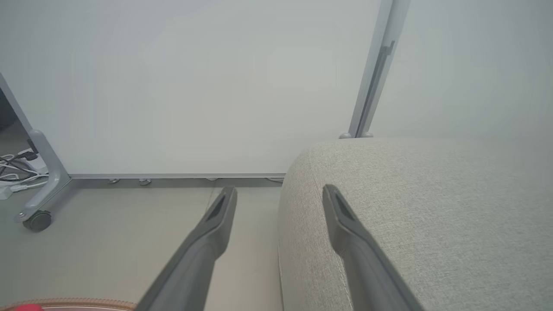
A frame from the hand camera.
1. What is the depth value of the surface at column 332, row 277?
206 millimeters or so.
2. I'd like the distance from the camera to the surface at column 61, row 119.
Maybe 573 millimeters.
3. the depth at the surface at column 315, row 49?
Its depth is about 540 millimeters.
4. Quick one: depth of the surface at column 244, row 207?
686 millimeters or so.
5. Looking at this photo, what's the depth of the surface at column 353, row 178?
291 millimeters, roughly.
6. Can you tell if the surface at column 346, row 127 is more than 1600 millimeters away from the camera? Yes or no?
no
